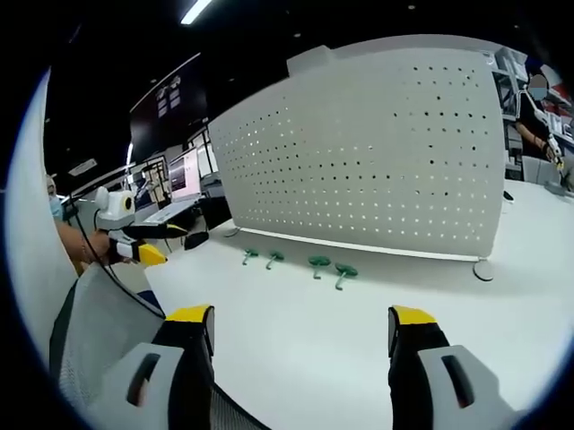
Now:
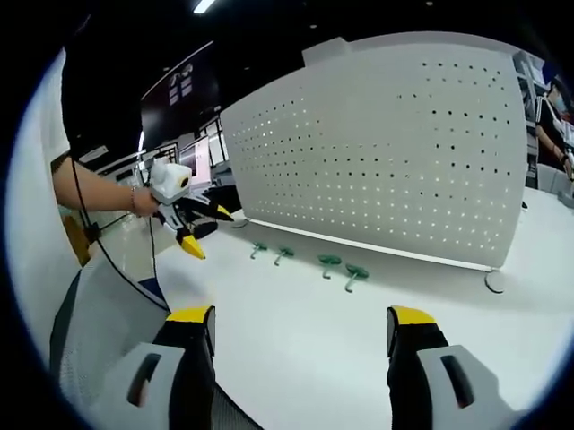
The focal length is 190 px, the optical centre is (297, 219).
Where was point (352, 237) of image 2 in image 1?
[340, 239]
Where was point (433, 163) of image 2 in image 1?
[414, 162]
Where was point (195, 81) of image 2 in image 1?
[183, 92]
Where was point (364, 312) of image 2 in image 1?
[355, 307]
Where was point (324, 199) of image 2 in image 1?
[310, 204]
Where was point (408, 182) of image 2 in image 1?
[390, 182]
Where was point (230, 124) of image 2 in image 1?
[218, 135]
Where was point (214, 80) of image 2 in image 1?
[202, 91]
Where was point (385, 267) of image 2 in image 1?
[373, 264]
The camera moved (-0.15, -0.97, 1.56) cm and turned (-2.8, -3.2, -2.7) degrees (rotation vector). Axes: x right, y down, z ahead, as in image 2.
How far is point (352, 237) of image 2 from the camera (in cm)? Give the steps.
In image 1: (340, 239)
Lens distortion: small
With the camera's turn undone = (340, 239) rotated by (2.8, 3.2, 2.7) degrees = (350, 232)
Parallax in y = 232 − 237 = -5 px, too small to triangulate
Depth ≈ 38.3 cm
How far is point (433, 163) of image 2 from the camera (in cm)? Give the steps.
In image 1: (414, 162)
Lens distortion: too large to triangulate
Depth ≈ 22.3 cm
